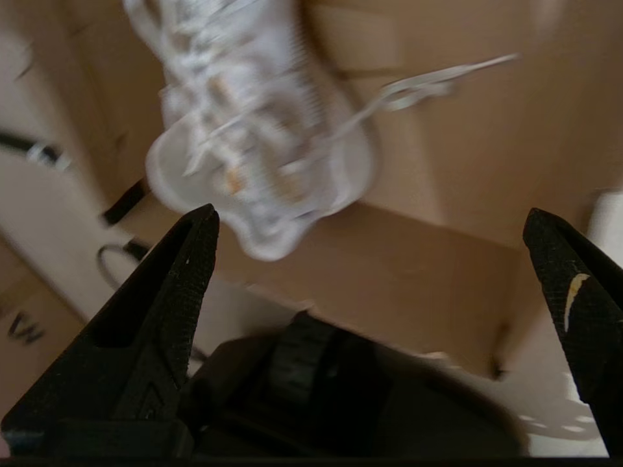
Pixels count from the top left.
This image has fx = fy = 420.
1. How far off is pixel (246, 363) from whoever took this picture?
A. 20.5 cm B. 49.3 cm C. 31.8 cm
B.
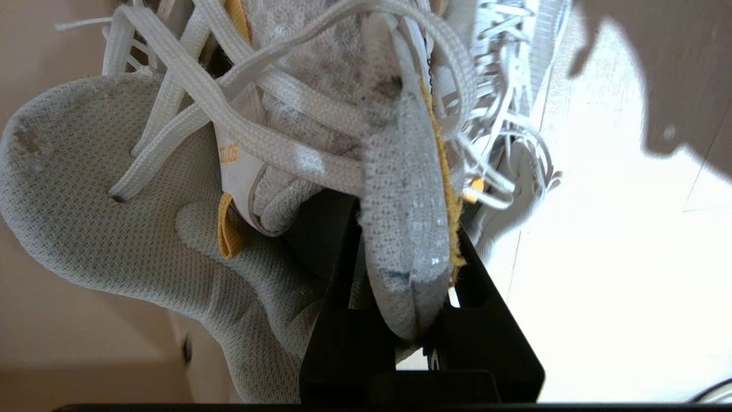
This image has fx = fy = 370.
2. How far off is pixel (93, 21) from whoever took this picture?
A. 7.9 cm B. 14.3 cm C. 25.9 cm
C.
